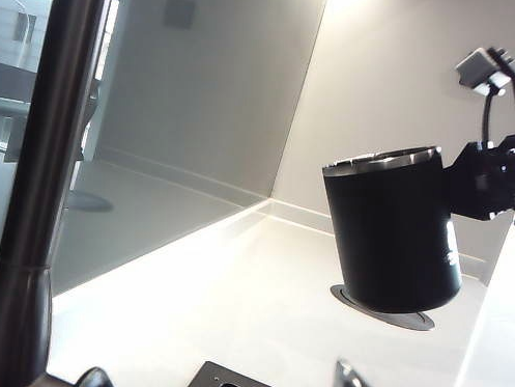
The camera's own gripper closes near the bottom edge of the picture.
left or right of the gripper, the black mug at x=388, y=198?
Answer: right
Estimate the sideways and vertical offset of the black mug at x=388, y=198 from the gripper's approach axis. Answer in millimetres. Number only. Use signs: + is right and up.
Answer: (147, -91)
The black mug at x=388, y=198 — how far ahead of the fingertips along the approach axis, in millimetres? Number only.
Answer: 231
